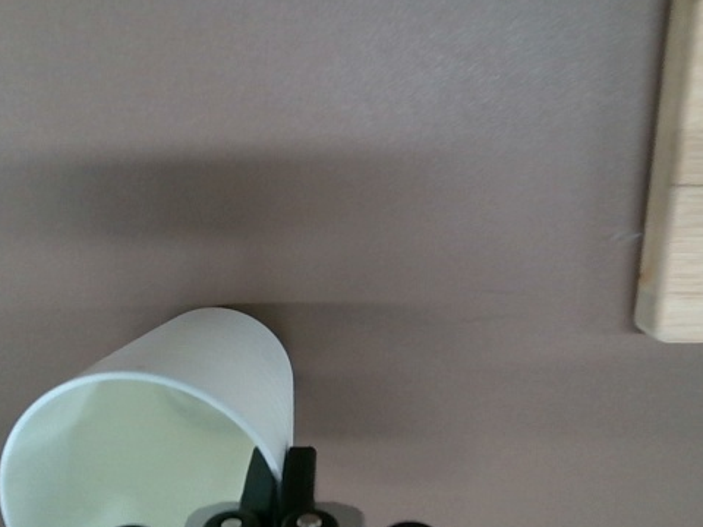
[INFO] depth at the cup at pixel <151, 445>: 7.7 inches
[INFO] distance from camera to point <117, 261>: 8.1 inches
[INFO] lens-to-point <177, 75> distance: 7.6 inches
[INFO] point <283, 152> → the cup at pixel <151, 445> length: 4.5 inches
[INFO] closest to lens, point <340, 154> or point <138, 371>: Point <138, 371>
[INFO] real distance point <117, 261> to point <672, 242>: 7.9 inches
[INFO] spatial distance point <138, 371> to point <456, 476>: 5.8 inches
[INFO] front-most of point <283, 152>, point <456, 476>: Point <283, 152>
